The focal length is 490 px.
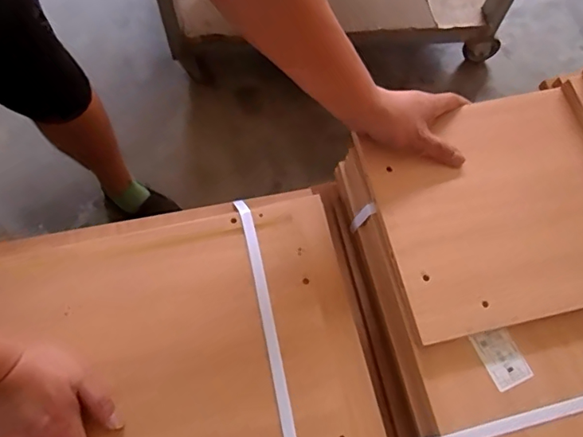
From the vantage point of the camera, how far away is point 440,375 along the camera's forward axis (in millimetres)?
484

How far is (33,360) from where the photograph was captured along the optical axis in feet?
1.536

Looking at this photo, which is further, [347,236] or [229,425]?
[347,236]

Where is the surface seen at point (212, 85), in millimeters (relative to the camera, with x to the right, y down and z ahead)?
(-206, -346, 1263)

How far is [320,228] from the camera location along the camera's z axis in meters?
0.577

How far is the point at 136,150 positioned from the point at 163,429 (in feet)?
2.587

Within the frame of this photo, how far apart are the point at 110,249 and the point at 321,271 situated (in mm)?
246

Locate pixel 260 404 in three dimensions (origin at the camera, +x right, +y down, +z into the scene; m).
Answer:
(-0.034, 0.200, 0.538)

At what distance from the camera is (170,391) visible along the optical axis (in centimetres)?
53.0

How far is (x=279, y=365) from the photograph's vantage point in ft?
1.650

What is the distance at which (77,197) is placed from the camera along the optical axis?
1.134 metres

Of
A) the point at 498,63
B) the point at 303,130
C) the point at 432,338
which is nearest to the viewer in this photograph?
the point at 432,338

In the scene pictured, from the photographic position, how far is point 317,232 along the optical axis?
0.573m

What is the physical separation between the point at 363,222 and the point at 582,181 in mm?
249

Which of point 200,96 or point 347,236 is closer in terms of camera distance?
point 347,236

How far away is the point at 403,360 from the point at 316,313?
0.101 meters

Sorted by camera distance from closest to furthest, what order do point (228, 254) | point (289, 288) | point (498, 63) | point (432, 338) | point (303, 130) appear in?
1. point (432, 338)
2. point (289, 288)
3. point (228, 254)
4. point (303, 130)
5. point (498, 63)

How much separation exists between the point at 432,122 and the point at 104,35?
1063 mm

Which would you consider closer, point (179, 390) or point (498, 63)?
point (179, 390)

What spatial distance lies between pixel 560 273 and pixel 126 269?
47.2cm

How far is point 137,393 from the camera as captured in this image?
0.519 metres

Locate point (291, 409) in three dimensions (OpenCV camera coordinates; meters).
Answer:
(0.000, 0.187, 0.490)

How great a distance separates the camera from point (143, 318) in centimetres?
55.3
